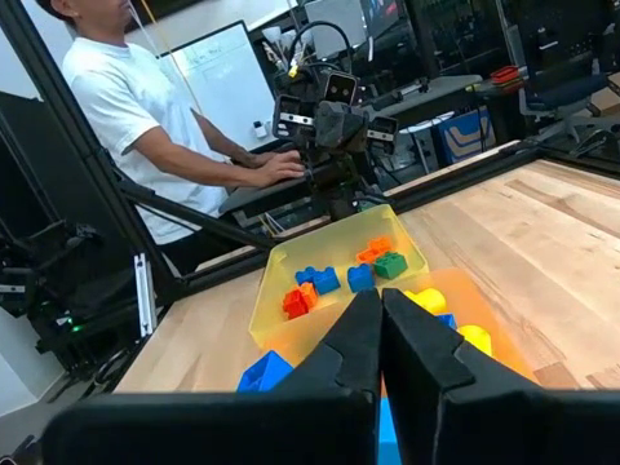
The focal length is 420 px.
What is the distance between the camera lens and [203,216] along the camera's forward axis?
76.8 cm

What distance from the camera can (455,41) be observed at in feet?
11.506

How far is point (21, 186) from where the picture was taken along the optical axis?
2.871 metres

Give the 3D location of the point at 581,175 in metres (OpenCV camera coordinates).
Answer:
(0.402, -0.085, 0.586)

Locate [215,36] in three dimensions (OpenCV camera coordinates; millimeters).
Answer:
(-696, -1448, 3166)

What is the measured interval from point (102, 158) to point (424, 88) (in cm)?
87.9

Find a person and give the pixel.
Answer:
(156, 118)

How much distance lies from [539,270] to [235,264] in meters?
0.550

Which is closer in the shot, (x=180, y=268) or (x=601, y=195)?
(x=601, y=195)

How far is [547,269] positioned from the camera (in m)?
0.412

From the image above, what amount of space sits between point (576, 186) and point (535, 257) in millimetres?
196

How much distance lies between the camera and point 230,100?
10.712 ft

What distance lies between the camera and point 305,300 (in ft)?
1.794

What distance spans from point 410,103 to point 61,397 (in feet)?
9.093

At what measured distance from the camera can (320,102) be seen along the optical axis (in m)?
0.552

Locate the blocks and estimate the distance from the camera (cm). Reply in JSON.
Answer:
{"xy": [326, 280], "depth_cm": 57.3}

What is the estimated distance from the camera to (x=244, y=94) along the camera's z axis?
325.5 cm

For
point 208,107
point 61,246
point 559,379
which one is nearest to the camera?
point 559,379

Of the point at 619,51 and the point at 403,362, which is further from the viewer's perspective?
the point at 619,51
